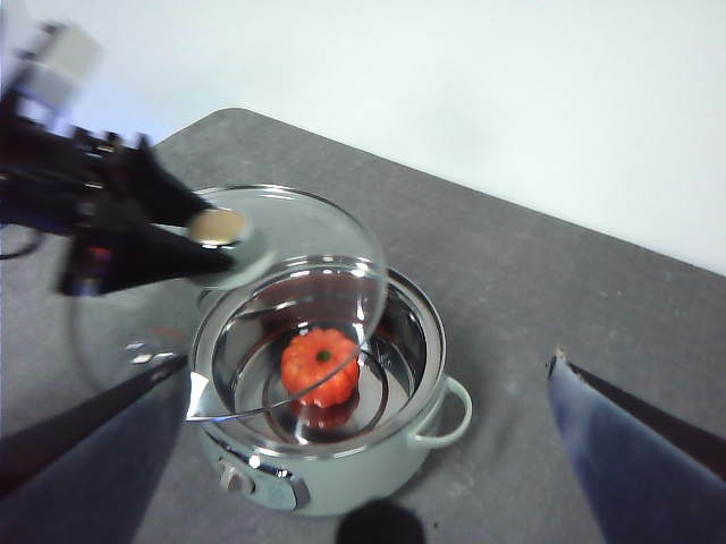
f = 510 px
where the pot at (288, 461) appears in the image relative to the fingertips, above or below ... below
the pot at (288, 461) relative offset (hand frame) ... left 0.065 m; down 0.215 m; forward 0.207 m
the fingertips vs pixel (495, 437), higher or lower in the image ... higher
